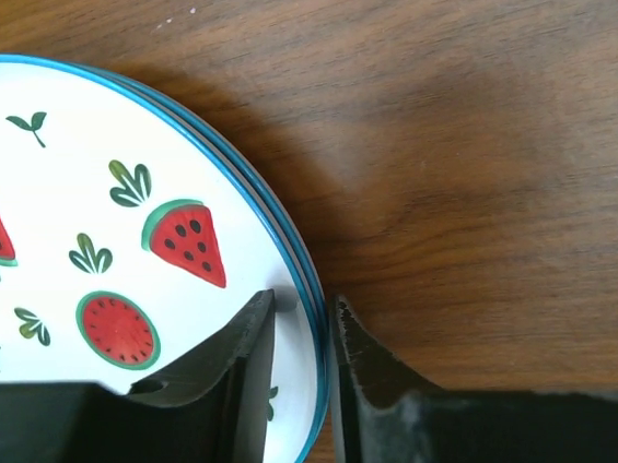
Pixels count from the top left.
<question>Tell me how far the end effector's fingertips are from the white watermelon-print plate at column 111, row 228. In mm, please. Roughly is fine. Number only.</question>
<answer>82</answer>
